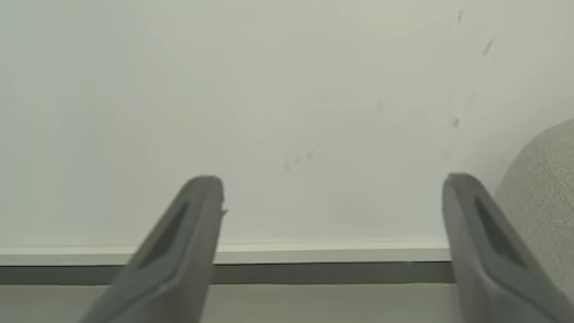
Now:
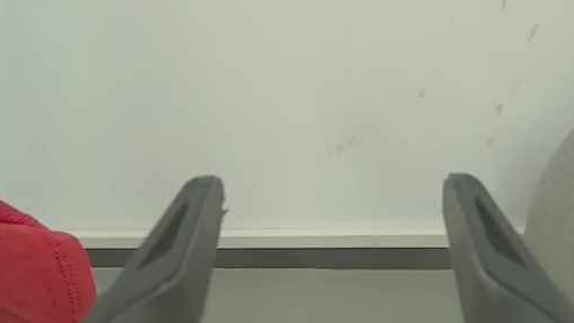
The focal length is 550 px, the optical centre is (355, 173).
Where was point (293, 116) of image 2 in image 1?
[249, 130]
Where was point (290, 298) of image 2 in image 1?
[245, 315]
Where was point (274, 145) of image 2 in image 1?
[229, 158]
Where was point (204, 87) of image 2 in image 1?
[157, 99]
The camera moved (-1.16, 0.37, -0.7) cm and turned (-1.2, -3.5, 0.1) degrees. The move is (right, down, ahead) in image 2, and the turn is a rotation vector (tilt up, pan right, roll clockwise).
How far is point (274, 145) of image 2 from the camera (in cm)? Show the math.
Same point in image 1: (229, 158)
Lens distortion: small
With the camera's turn undone = (229, 158) rotated by (1.2, 3.5, -0.1) degrees = (264, 147)
Disparity in x = 264 - 274 = -10 px
Pixels from centre = 264 - 355 = -91 px
Depth = (focal length * move right - pixels from centre * move ahead) / disparity = (550 * (-1.16) - (-91) * (-0.7)) / (-10) = (-638 - 63.7) / (-10) = -701.7 / (-10) = 70.2 cm
